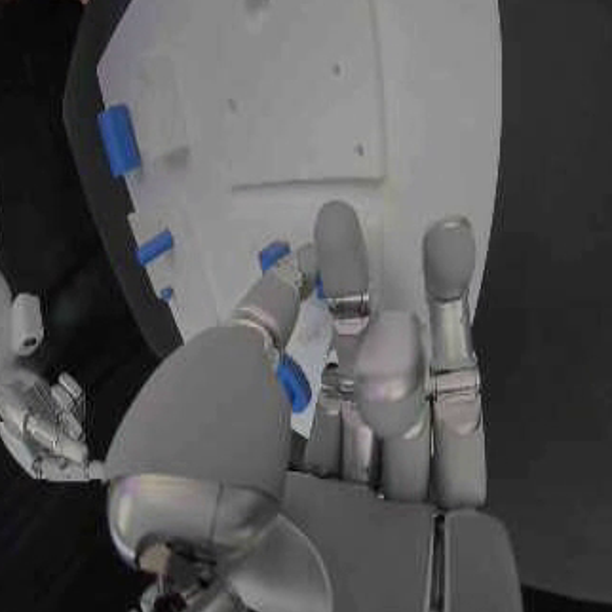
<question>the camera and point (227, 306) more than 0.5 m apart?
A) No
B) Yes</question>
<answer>A</answer>
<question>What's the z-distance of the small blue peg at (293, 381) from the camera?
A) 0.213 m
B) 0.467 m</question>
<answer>A</answer>
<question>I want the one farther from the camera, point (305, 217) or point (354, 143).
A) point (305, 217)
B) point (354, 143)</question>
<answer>A</answer>
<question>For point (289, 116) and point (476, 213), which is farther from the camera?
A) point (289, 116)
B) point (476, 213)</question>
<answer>A</answer>
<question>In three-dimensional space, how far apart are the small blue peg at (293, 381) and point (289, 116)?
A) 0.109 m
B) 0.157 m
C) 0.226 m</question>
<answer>B</answer>
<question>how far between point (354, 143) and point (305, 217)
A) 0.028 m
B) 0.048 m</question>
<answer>B</answer>
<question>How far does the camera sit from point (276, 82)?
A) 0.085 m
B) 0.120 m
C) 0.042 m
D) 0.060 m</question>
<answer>B</answer>
